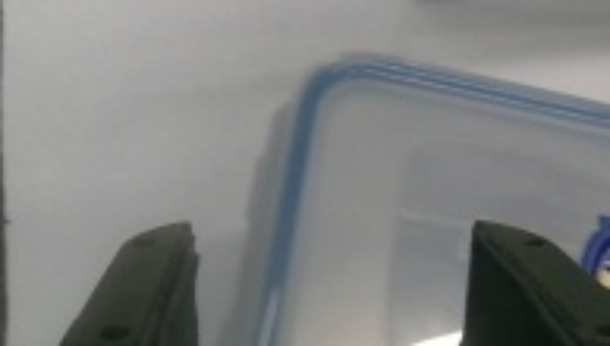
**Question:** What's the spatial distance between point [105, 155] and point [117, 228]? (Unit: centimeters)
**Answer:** Best guess: 2.8 centimeters.

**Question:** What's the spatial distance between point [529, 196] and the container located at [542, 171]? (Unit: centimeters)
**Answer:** Best guess: 1.2 centimeters.

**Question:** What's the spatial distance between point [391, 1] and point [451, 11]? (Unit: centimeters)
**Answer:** Best guess: 2.5 centimeters.

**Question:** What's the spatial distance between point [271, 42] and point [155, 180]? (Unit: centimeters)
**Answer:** Best guess: 7.4 centimeters.

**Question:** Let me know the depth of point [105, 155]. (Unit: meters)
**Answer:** Its depth is about 0.235 meters.

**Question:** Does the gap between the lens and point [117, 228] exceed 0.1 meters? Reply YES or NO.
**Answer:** YES

